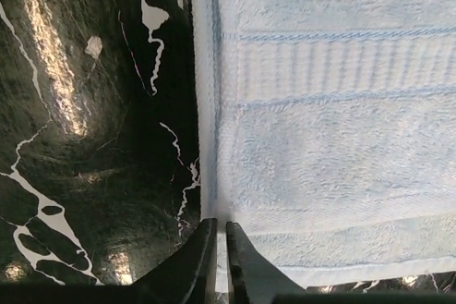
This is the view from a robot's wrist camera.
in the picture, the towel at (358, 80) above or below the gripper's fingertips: above
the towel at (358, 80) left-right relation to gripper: right
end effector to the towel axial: 2.8 centimeters
